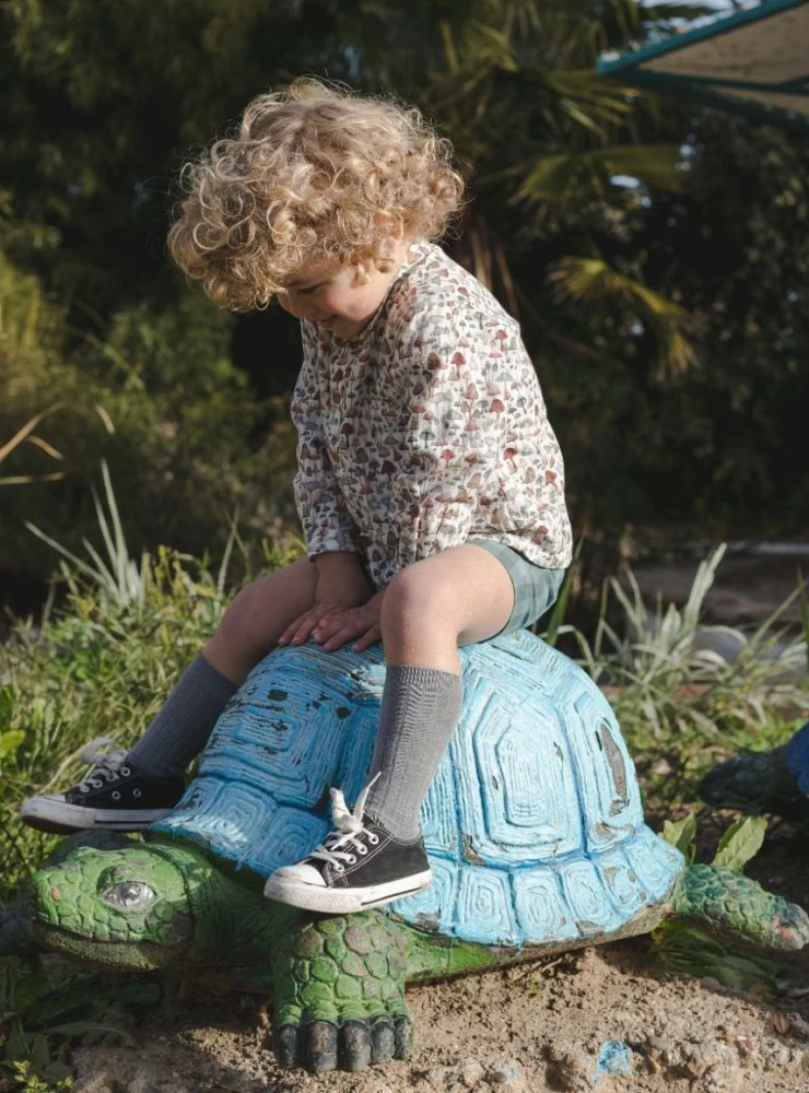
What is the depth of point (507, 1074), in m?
2.379
